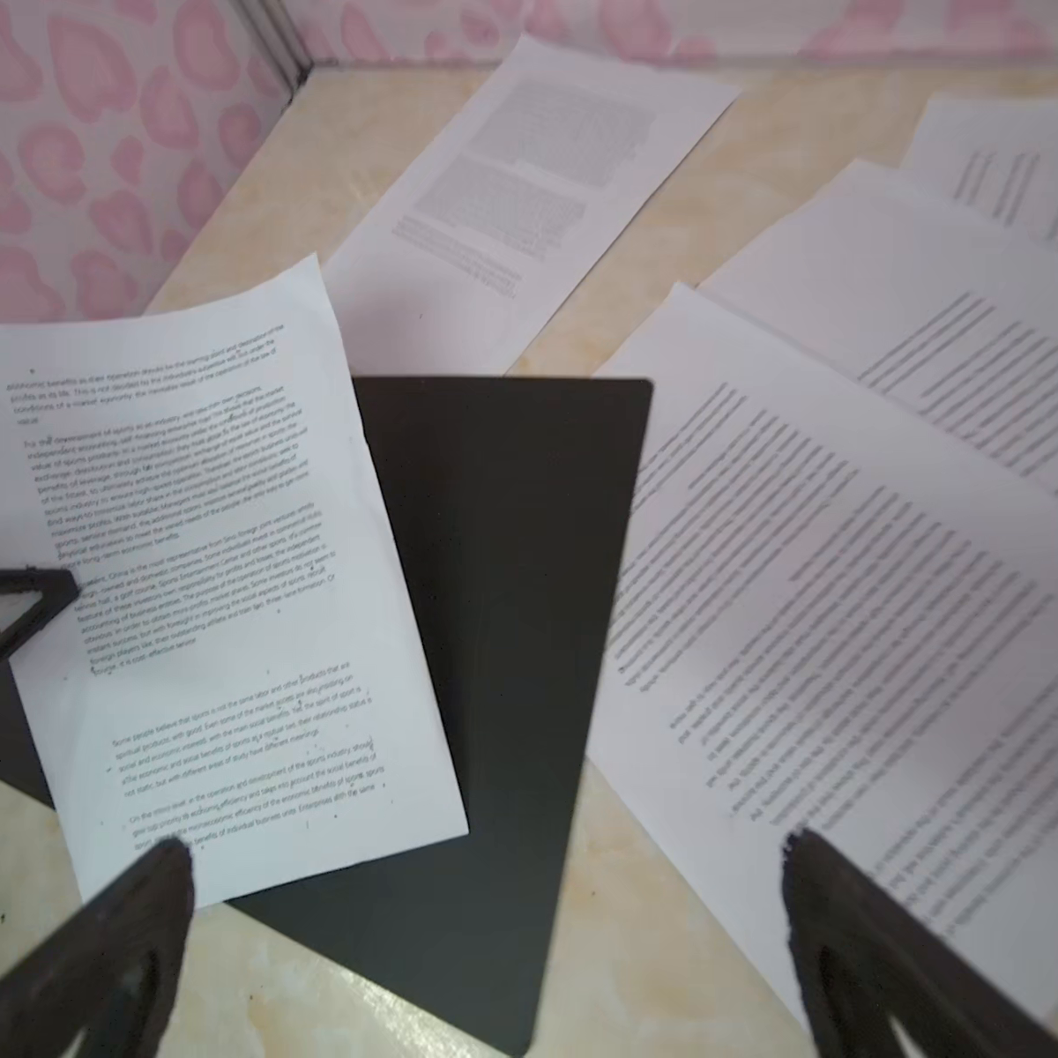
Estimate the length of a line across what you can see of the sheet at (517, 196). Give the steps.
True size ≈ 29.1 cm
Edges: (369, 373), (628, 64)
Apparent size = √((628 − 369)² + (373 − 64)²) = 403 px
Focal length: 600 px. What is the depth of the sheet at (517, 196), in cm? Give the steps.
Depth = focal length × true size / apparent size = 600 × 29.1 / 403 = 43.3 cm
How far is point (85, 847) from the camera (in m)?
0.300
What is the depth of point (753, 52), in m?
0.412
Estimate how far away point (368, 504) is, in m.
0.320
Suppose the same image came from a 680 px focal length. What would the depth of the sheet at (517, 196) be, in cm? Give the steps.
Depth = focal length × true size / apparent size = 680 × 29.1 / 403 = 49.1 cm
